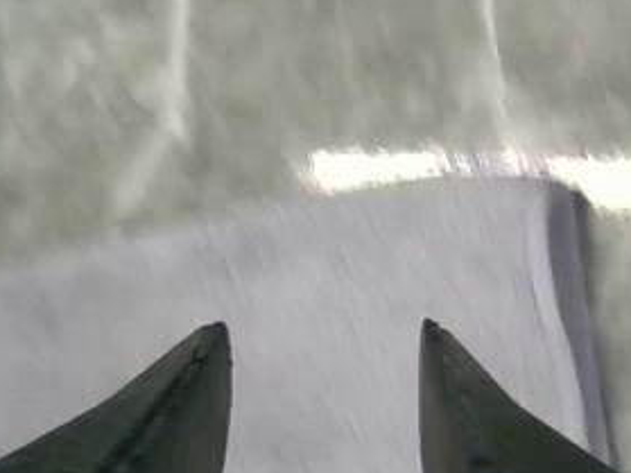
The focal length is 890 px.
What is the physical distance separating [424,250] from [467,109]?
0.130ft

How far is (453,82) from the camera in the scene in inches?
9.43

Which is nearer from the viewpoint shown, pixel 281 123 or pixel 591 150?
pixel 591 150

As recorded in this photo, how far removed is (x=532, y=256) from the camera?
226mm

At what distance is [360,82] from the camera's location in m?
0.256

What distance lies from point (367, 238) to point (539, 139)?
5.7 centimetres

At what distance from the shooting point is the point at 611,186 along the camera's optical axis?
21.5 cm

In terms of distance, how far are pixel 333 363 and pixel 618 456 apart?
0.278ft

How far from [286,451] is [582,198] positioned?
11.7cm

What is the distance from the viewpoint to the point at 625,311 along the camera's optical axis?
213 millimetres

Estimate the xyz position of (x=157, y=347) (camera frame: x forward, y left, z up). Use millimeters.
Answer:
(300, 53, -37)

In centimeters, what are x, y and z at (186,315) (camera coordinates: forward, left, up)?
(29.3, 4.2, -2.6)

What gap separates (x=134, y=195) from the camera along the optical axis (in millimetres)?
307

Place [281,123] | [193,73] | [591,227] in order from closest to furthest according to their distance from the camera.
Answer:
1. [591,227]
2. [281,123]
3. [193,73]

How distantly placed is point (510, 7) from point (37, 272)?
0.655ft

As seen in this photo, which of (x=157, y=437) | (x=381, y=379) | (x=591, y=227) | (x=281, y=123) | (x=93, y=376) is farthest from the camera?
(x=93, y=376)

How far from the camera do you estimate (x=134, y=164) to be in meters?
0.307

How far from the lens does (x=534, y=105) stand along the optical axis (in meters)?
0.227

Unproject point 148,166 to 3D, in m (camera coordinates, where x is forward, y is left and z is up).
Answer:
(0.303, 0.056, 0.024)

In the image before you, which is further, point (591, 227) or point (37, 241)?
point (37, 241)

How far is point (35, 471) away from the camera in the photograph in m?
0.087

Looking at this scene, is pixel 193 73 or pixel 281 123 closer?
pixel 281 123

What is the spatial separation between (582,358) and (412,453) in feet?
0.184
